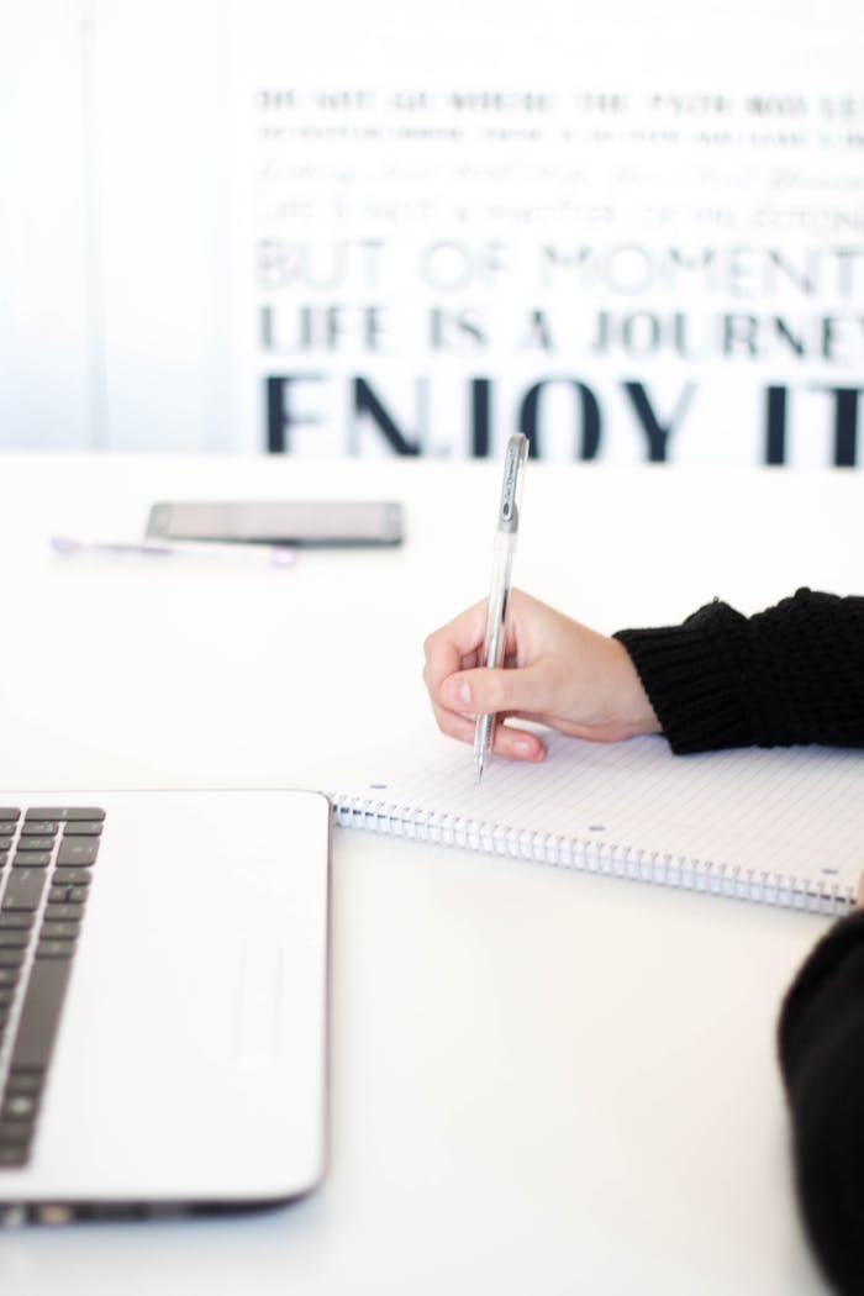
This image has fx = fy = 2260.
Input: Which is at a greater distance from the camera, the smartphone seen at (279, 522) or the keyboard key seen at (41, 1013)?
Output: smartphone
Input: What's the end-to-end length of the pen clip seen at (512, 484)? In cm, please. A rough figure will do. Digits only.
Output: 4
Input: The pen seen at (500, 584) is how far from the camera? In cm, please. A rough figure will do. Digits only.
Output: 93
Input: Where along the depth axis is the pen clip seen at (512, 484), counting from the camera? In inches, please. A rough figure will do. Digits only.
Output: 37
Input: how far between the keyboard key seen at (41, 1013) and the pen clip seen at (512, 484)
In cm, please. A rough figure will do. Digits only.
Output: 32
